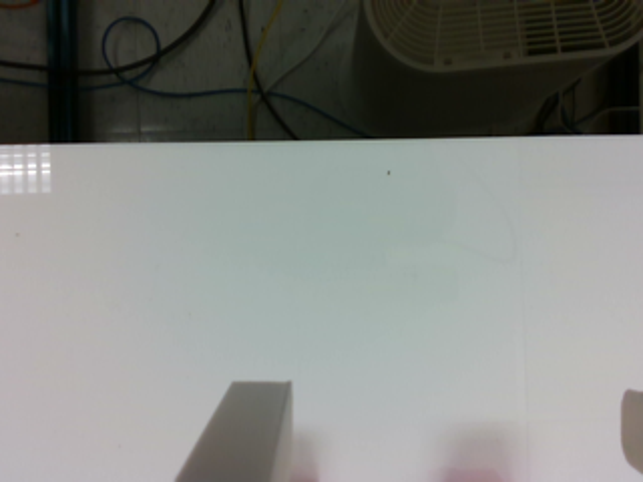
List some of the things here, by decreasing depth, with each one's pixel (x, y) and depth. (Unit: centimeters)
1. black cable: [569, 125]; 130.2 cm
2. black cable: [551, 105]; 130.0 cm
3. black cable: [201, 19]; 126.7 cm
4. beige plastic air purifier: [412, 67]; 82.1 cm

